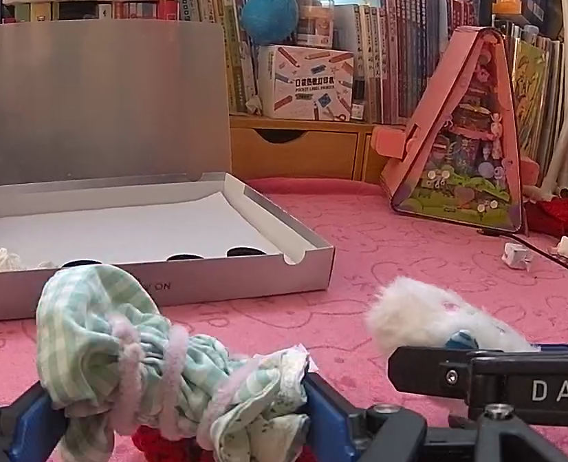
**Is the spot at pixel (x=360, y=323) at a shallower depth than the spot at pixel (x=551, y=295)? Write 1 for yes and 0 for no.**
1

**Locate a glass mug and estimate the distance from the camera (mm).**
not in frame

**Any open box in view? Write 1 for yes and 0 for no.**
1

